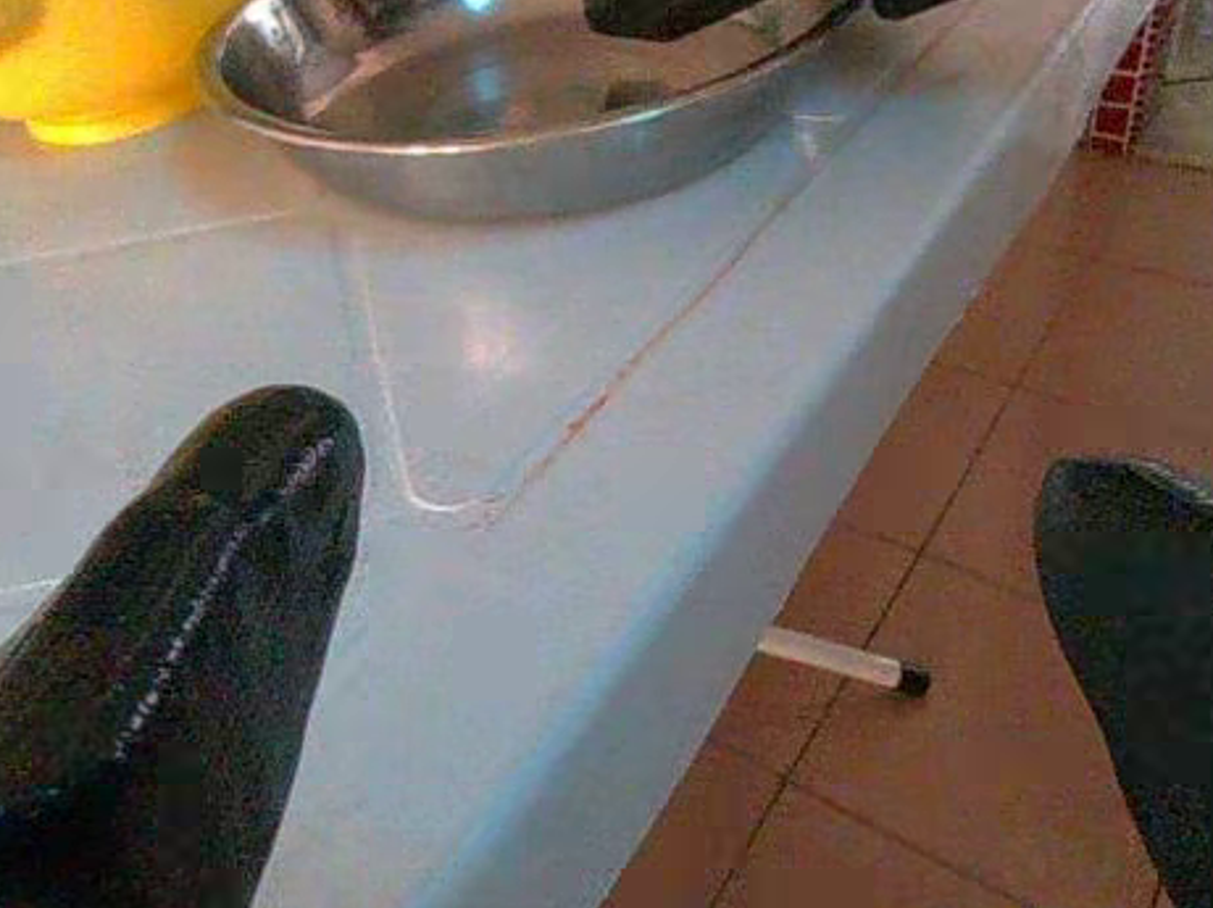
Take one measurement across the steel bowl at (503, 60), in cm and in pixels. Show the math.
True span ~ 14.8 cm
Edges: (210, 91), (836, 26)
Apparent span = sqrt((836 - 210)**2 + (91 - 26)**2) = 629 px
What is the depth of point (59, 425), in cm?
20.4
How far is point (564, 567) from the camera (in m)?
0.158
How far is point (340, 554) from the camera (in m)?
0.094
